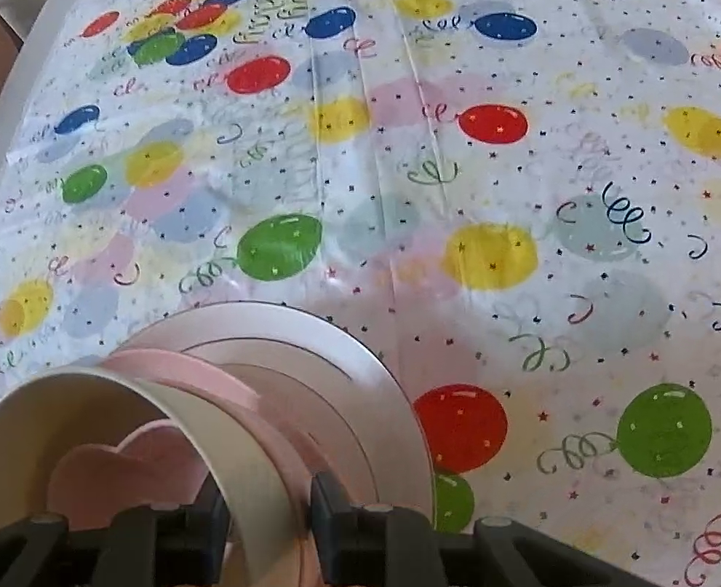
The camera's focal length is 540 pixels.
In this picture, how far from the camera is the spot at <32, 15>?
105.3 centimetres
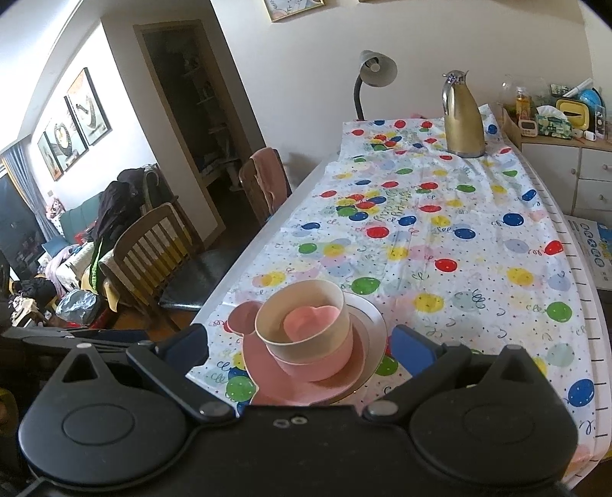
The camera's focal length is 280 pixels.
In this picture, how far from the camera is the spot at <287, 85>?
126.4 centimetres
